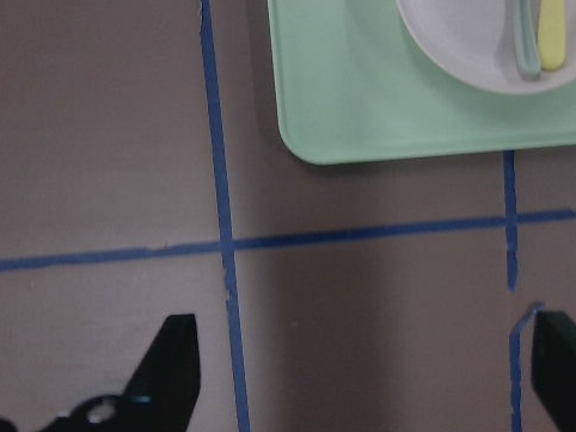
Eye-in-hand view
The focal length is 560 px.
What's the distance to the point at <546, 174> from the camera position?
Around 45.5 centimetres.

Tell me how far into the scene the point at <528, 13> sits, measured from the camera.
I'd say 42.6 centimetres.

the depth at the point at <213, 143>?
The point at <213, 143> sits about 44.5 centimetres away.

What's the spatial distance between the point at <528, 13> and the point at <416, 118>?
I'd say 12.1 centimetres.

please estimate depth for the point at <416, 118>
Maybe 44.3 centimetres.

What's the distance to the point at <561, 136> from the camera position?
Roughly 44.7 centimetres from the viewpoint.

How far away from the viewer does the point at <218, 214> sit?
45.3 centimetres.

